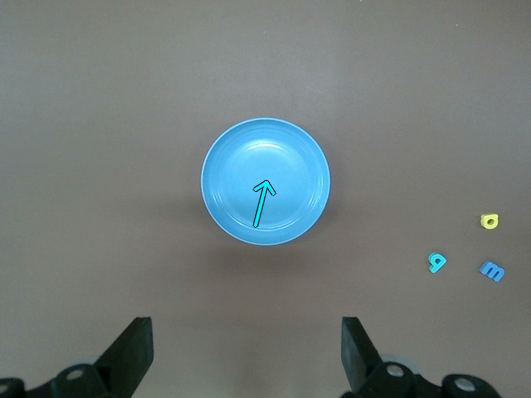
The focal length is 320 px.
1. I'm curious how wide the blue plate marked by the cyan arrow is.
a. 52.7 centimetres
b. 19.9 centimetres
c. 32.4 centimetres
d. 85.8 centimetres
b
